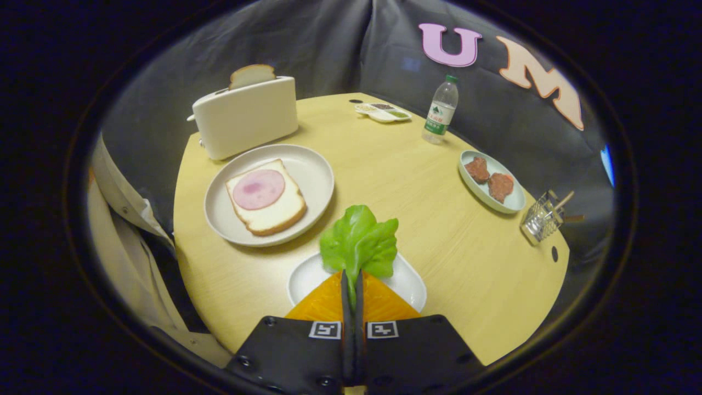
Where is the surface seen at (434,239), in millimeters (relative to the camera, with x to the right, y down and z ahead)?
(121, 62, 256)

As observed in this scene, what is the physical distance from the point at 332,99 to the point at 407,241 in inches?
26.04

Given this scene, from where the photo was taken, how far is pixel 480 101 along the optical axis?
39.4cm

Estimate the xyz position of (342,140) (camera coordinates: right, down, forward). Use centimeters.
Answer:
(-3.2, -17.3, 39.6)

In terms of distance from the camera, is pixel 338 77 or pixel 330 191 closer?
pixel 330 191

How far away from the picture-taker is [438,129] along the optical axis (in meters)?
0.39

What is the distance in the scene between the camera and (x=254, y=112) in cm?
26.9

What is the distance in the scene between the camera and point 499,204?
270 millimetres

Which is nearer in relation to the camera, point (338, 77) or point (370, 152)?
point (370, 152)

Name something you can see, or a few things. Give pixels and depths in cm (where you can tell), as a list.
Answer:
- toaster (245, 116): 26.2 cm
- white tray (408, 282)
- leafy greens (360, 241): 14.4 cm

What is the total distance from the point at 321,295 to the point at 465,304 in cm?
22.5

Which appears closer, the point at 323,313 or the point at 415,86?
the point at 323,313

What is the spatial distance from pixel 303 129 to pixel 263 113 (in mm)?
140

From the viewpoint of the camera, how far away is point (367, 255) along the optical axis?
14.3 cm

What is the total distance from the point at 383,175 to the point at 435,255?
0.621 feet

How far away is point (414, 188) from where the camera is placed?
1.051 ft

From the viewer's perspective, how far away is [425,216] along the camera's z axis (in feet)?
0.93

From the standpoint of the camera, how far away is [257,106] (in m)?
0.26
